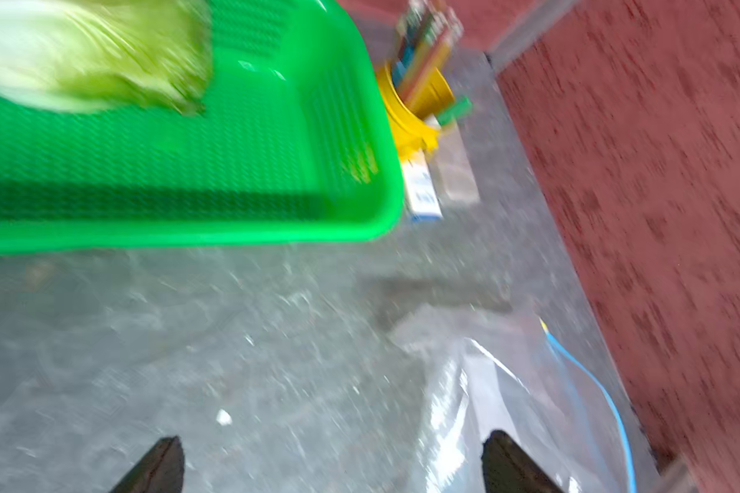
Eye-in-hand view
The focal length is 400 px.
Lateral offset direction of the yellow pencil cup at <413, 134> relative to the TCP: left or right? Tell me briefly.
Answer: To reach the yellow pencil cup at <413, 134>, the hand has to go right.
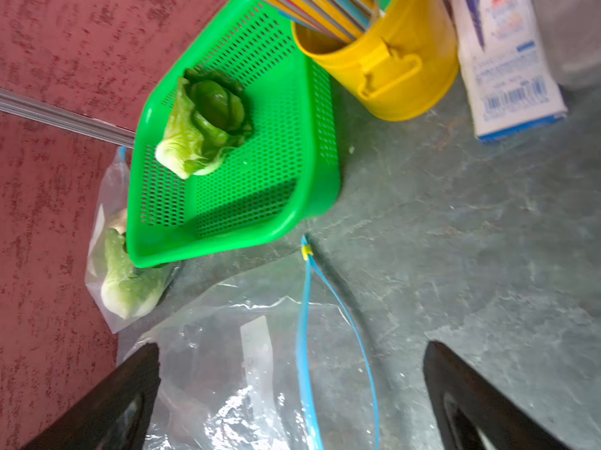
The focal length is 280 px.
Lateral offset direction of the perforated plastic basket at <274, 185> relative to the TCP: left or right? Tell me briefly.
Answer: To reach the perforated plastic basket at <274, 185>, the hand has to go left.
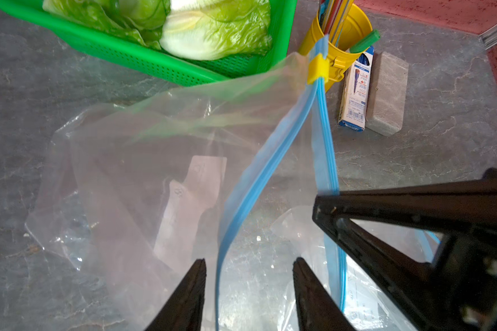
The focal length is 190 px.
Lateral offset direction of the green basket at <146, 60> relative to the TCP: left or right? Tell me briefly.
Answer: To reach the green basket at <146, 60>, the hand has to go left.
